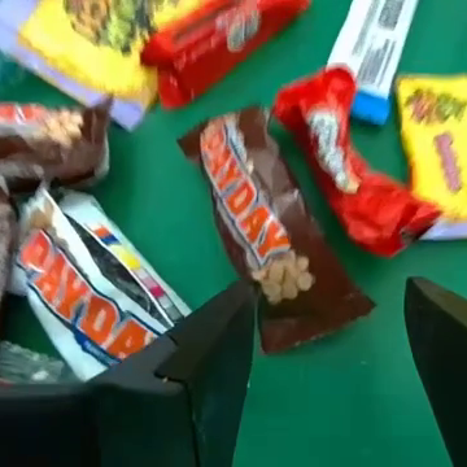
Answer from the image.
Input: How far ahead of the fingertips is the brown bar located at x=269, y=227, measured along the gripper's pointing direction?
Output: 0.028 metres
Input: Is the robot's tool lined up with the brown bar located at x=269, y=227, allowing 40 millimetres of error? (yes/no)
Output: yes
